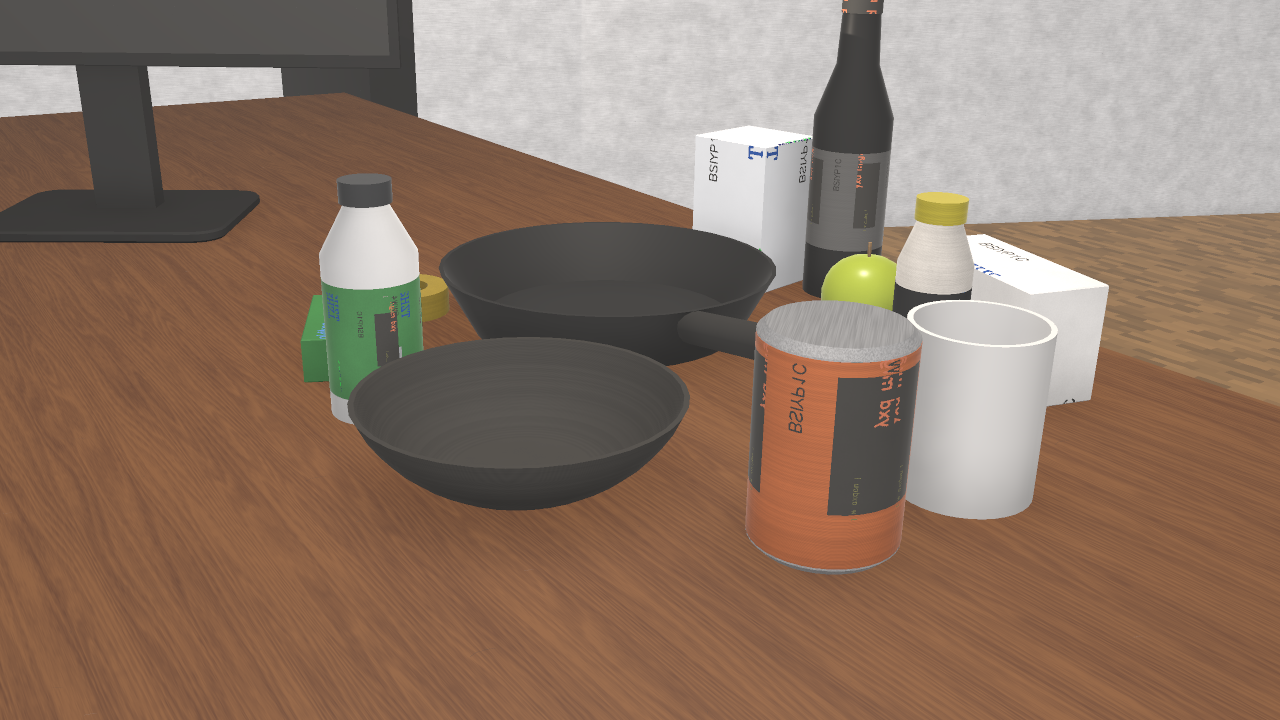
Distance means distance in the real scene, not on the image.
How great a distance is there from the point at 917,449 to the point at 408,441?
26.6cm

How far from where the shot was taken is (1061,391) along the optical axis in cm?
72.9

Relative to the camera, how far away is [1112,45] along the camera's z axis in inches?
153.66

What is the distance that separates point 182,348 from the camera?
0.800 metres

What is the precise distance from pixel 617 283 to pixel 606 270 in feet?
0.055

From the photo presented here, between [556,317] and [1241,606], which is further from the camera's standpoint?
[556,317]

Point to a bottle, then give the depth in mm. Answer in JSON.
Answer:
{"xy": [849, 150], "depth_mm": 881}

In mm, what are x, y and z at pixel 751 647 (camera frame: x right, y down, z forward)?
(46, 118, 486)

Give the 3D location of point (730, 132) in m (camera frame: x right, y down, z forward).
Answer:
(0.072, -0.182, 0.947)

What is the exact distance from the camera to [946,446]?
0.584 m

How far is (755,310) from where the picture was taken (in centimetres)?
89.7

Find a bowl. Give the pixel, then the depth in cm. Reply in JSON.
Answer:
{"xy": [519, 418], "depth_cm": 67.8}

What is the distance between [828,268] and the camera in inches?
36.08

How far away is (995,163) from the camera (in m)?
3.968

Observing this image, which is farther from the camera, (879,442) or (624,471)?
(624,471)

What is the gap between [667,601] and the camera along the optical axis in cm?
51.7

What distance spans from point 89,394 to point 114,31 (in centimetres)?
47.6

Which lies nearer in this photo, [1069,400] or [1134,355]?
[1069,400]

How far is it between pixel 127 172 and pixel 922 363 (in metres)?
0.833
